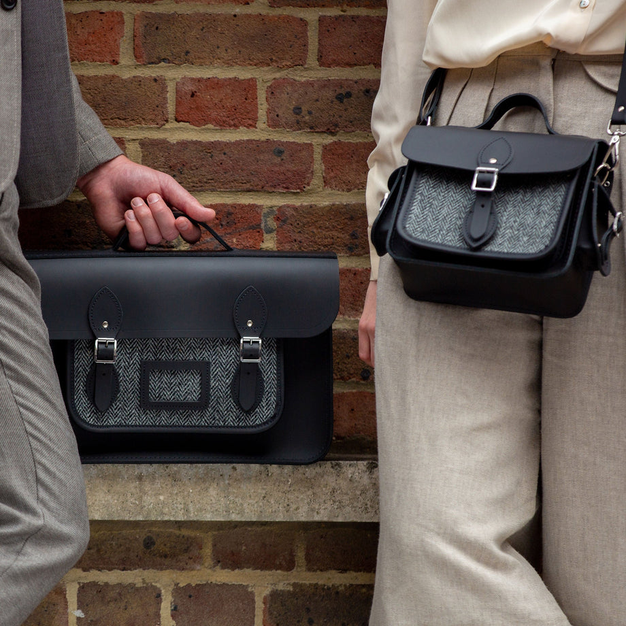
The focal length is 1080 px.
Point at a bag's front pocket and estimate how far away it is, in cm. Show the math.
Location: (176, 386)
Opposite edges: (68, 384), (282, 386)
Size in pixels = √((282 − 68)² + (386 − 384)²) = 214 px
Physical size ≈ 24.6 cm
Distance = focal length × physical size / size in pixels = 1080 × 24.6 / 214 = 124.1 cm
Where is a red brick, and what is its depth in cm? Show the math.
Location: (220, 40)
Opposite edges: (135, 37), (307, 43)
Size in pixels = √((307 − 135)² + (43 − 37)²) = 172 px
Physical size ≈ 22.4 cm
Distance = focal length × physical size / size in pixels = 1080 × 22.4 / 172 = 140.7 cm
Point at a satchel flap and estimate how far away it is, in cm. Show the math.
Location: (187, 292)
Opposite edges: (43, 292), (337, 292)
Size in pixels = 337 − 43 = 294 px
Physical size ≈ 33.7 cm
Distance = focal length × physical size / size in pixels = 1080 × 33.7 / 294 = 123.8 cm
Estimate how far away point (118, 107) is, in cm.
140.7
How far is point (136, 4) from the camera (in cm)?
139.0
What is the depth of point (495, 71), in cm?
104.7
